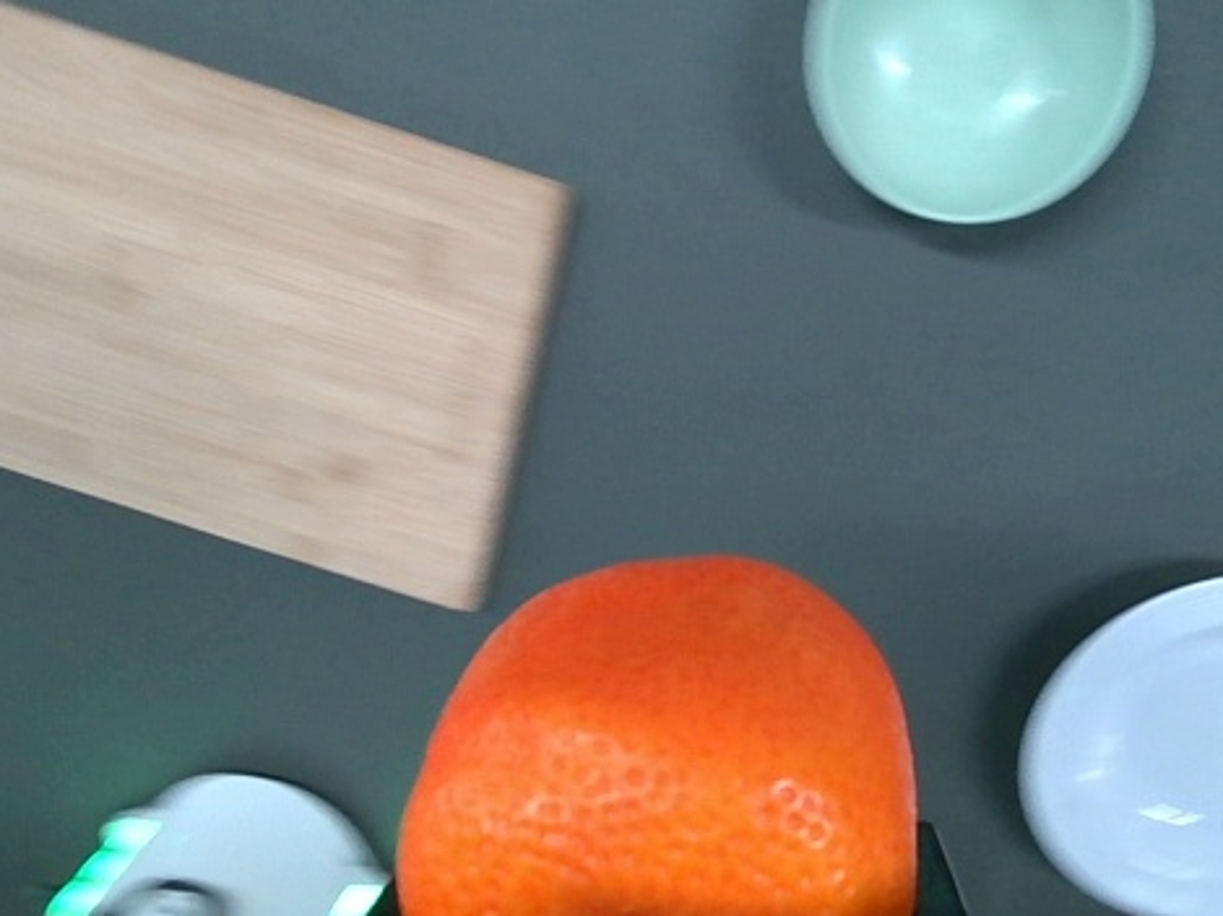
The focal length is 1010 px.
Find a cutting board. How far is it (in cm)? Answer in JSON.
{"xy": [238, 310], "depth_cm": 51.5}
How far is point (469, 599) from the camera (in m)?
0.566
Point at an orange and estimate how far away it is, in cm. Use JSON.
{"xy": [662, 870], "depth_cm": 10.7}
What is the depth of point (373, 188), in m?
0.488
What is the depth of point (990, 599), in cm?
55.1
